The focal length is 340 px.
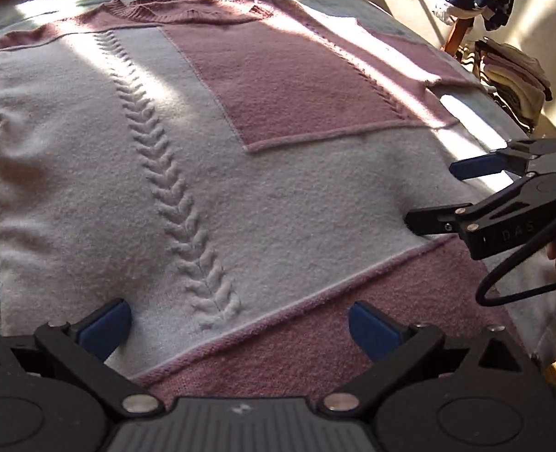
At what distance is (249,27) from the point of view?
0.322 m

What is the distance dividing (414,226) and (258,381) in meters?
0.138

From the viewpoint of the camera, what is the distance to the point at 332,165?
222 millimetres

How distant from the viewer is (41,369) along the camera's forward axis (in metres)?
0.073

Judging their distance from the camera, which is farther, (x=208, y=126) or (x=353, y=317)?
(x=208, y=126)

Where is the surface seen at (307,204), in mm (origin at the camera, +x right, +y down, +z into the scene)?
(17, -12, 196)

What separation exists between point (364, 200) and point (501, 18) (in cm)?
122.9

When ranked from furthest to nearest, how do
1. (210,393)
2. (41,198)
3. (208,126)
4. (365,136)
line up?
(365,136) → (208,126) → (41,198) → (210,393)

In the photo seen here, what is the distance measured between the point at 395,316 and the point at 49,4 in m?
0.501

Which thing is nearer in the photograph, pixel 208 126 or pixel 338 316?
pixel 338 316

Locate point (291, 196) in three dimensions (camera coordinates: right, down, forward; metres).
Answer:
(0.008, -0.017, 0.196)

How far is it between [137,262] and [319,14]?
1.431ft

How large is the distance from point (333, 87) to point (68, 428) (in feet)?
0.983

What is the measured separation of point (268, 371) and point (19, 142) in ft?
0.603

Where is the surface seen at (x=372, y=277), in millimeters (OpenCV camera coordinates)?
(52, 28, 180)

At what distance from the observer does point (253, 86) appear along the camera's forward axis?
24.8cm

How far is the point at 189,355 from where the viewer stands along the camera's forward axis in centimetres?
13.0

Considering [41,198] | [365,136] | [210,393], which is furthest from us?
[365,136]

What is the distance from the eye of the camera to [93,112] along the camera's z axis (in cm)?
18.9

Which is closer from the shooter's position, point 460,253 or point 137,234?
point 137,234

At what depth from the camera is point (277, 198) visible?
0.192 meters

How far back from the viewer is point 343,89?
0.944 feet

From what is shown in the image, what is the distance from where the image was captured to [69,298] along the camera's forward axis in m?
0.126
